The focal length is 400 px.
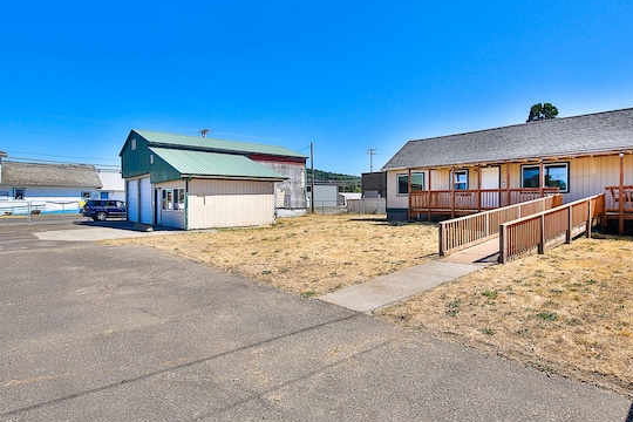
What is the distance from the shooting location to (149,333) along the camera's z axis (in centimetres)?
513

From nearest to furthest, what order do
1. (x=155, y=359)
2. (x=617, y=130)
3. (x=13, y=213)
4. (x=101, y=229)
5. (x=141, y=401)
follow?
(x=141, y=401), (x=155, y=359), (x=617, y=130), (x=101, y=229), (x=13, y=213)

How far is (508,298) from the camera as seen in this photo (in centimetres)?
627

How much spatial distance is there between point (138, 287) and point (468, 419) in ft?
21.5

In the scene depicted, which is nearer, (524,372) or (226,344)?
(524,372)

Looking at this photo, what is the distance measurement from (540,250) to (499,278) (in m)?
3.29

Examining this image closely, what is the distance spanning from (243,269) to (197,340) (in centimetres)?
457

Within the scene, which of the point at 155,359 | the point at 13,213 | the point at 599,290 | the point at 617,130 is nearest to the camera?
the point at 155,359

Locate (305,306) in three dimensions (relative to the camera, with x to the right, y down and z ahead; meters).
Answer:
(-0.18, 1.51, 6.29)

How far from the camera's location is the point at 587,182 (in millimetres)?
16282

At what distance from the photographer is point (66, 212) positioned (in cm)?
4257

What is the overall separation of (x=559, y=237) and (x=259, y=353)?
33.0ft

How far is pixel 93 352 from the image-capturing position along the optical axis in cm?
451

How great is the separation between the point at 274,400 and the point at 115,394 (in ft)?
4.66

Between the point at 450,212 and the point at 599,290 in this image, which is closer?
the point at 599,290

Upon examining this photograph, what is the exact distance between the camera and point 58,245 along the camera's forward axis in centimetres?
1441

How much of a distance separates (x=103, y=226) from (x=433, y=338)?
937 inches

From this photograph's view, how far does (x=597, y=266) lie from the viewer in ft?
27.2

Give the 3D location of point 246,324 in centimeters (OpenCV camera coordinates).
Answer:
(-96, 155, 548)

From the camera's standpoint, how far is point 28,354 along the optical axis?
4441 millimetres

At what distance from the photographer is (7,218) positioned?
112ft

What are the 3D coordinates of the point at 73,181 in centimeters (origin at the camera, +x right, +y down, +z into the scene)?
(-2699, -329, 4465)
